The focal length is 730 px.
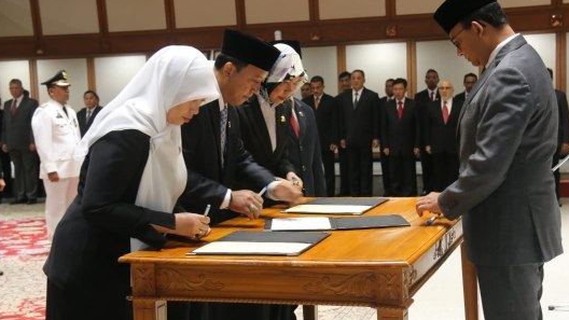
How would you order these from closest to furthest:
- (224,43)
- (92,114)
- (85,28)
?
(224,43)
(92,114)
(85,28)

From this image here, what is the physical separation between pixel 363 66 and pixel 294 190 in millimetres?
9399

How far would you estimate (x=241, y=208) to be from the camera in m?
2.66

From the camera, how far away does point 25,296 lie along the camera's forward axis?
5.25 m

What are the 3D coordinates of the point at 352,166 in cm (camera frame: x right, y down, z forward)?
(94, 9, 1001)

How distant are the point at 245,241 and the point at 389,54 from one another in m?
10.2

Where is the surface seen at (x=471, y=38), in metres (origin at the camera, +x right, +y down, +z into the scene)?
(0.61, -0.40, 2.36)

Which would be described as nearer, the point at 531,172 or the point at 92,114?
the point at 531,172

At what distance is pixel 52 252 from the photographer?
234 centimetres

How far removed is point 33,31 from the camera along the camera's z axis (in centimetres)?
1325

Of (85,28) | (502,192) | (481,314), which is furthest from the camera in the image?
(85,28)

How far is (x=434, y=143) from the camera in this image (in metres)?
9.28

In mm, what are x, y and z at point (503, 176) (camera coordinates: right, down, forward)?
(669, 49, 2215)

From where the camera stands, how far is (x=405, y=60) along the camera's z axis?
39.3 ft

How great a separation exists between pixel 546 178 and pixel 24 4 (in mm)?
12574

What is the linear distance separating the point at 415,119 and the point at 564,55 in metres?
3.22

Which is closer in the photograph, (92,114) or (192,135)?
(192,135)

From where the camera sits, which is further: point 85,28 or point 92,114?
point 85,28

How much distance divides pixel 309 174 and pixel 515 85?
7.33 ft

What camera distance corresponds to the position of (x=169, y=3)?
12.7 m

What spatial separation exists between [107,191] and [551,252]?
1.38 metres

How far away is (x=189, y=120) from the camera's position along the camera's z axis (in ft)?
7.79

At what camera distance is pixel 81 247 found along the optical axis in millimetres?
2272
